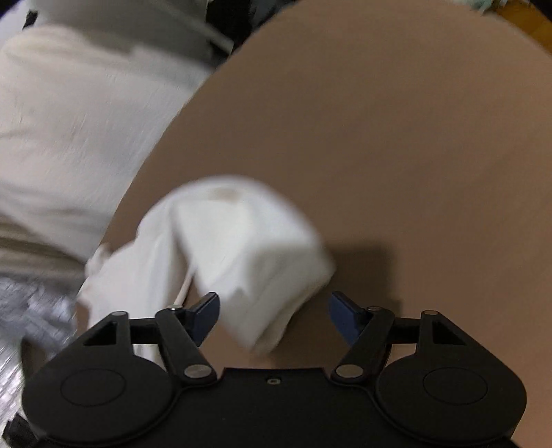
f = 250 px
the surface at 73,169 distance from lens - 494 millimeters.
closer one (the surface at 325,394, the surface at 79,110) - The surface at 325,394.
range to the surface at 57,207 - 531 millimeters.
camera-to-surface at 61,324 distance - 947 millimeters.
